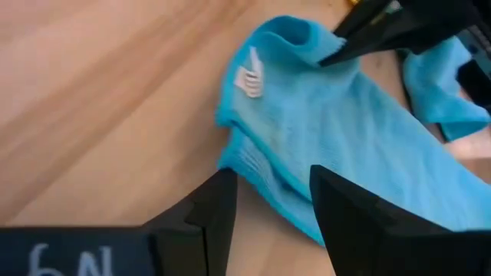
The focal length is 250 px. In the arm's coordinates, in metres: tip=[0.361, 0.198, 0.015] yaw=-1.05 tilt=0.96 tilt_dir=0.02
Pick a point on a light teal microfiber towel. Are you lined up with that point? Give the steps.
Light teal microfiber towel: pixel (309, 115)
Spot straight below the gripper: (253, 185)
Gap right in the image ≈ 0.050 m
Gap up in the image ≈ 0.058 m
Image right, in the arm's axes = (cos(yaw), sin(yaw)) = (cos(-1.05), sin(-1.05)) = (0.498, -0.867)
Image up, in the arm's axes = (-sin(yaw), cos(yaw)) = (0.867, 0.498)
Move = gap right × image right + gap up × image up = 0.050 × (0.498, -0.867) + 0.058 × (0.867, 0.498) = (0.075, -0.014) m
New position = tip + move = (0.361, 0.198) + (0.075, -0.014) = (0.436, 0.184) m
Length of the move = √(0.075² + (-0.014)²) = 0.076 m
Lined up (within 0.02 m)? 0.076 ≥ 0.02, so no
